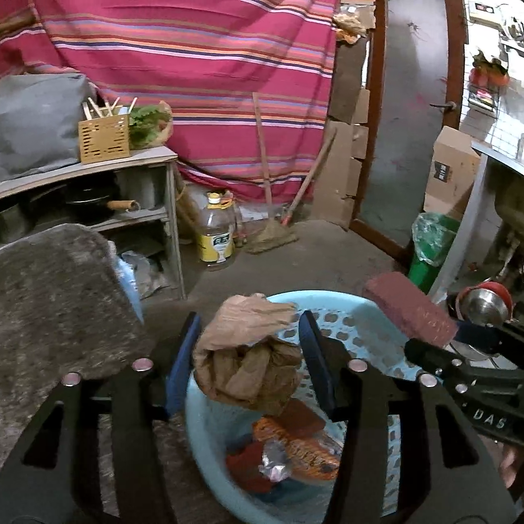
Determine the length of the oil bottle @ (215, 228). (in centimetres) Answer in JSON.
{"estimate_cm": 34.5}
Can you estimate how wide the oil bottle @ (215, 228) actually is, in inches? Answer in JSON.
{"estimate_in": 5.9}
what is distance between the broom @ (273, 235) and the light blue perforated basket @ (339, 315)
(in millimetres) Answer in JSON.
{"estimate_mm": 1063}
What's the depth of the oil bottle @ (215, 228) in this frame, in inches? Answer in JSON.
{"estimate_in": 40.9}
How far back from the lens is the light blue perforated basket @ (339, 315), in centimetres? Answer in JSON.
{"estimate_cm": 26.7}
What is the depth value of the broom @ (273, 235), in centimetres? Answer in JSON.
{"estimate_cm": 131.4}
